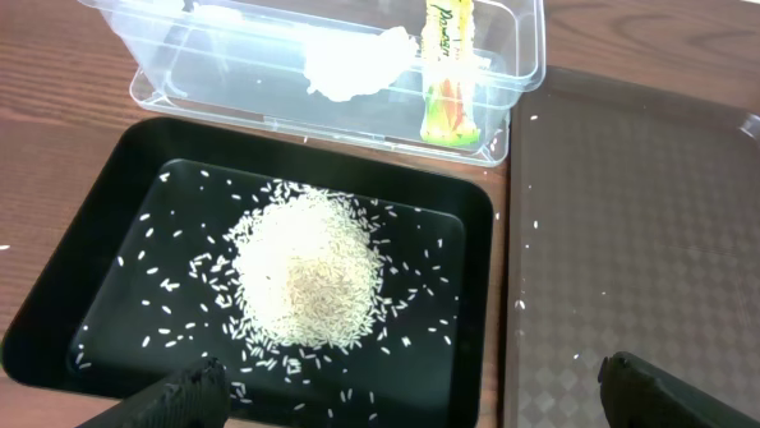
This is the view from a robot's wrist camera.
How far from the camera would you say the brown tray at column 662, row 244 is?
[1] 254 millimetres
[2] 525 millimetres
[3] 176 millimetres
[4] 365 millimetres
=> [4] 365 millimetres
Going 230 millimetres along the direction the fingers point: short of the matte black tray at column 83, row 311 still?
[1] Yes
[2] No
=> [2] No
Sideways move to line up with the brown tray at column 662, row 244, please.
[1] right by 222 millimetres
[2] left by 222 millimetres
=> [1] right by 222 millimetres
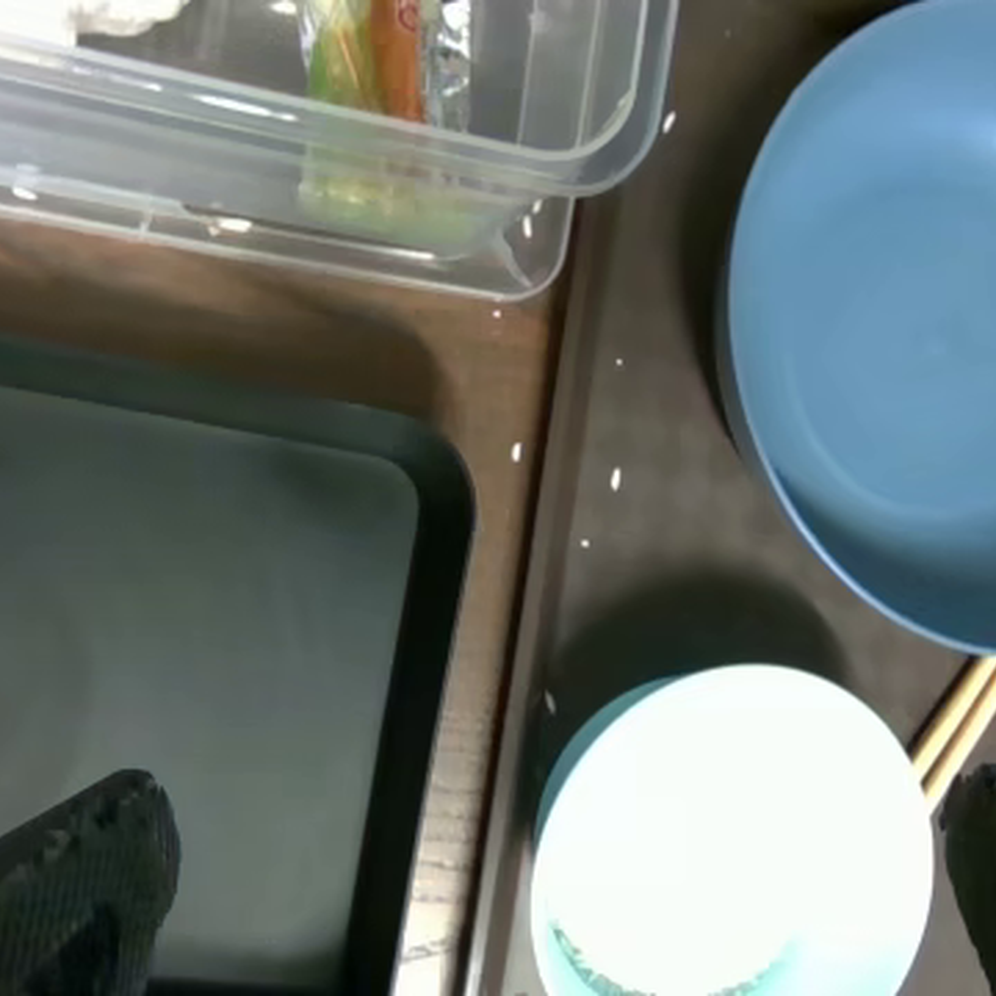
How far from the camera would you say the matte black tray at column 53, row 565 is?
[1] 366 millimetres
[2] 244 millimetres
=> [2] 244 millimetres
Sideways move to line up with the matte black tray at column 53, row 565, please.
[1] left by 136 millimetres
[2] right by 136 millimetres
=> [1] left by 136 millimetres
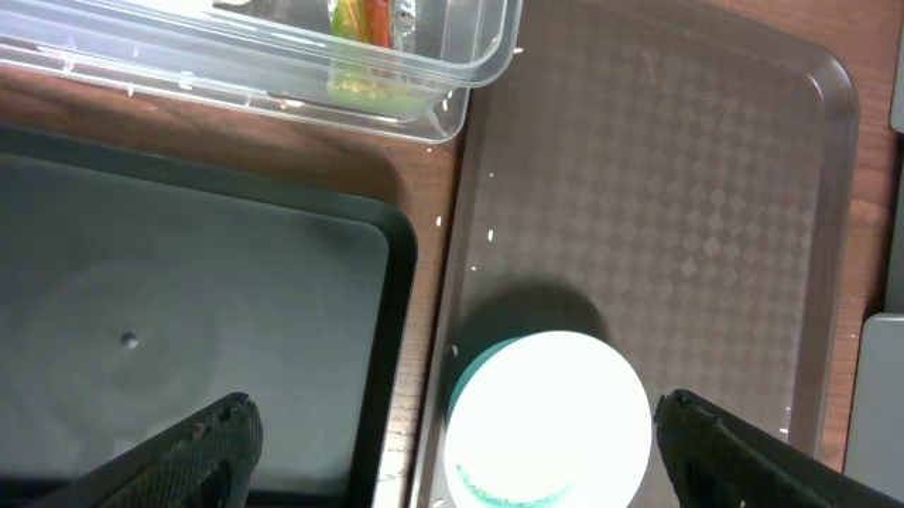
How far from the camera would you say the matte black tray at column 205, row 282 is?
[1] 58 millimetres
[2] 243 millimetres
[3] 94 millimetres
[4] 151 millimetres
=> [2] 243 millimetres
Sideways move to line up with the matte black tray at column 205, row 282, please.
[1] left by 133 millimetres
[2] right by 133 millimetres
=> [1] left by 133 millimetres
